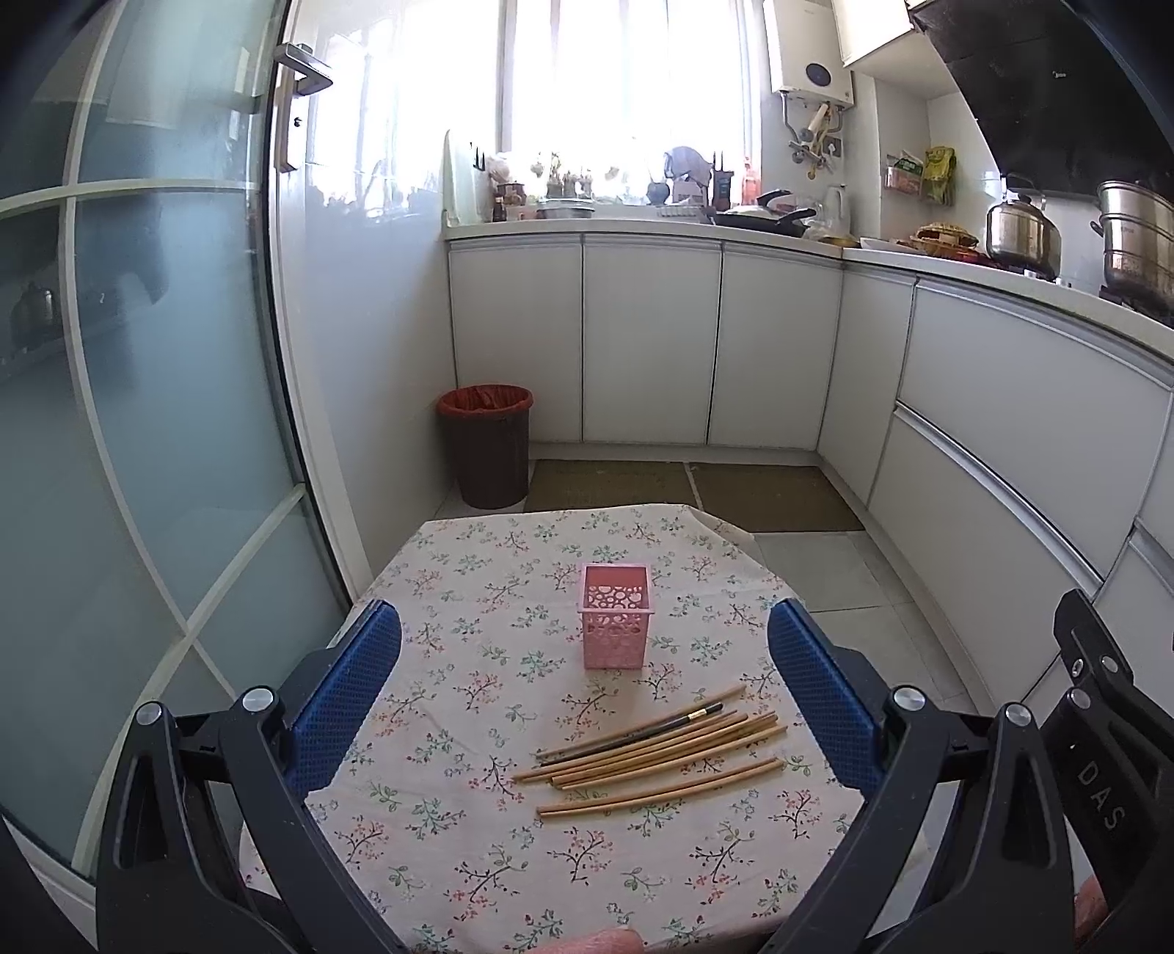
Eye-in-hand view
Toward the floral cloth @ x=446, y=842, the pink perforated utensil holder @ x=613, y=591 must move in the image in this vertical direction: down.
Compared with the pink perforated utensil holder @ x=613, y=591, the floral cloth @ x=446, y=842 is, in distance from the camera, closer.
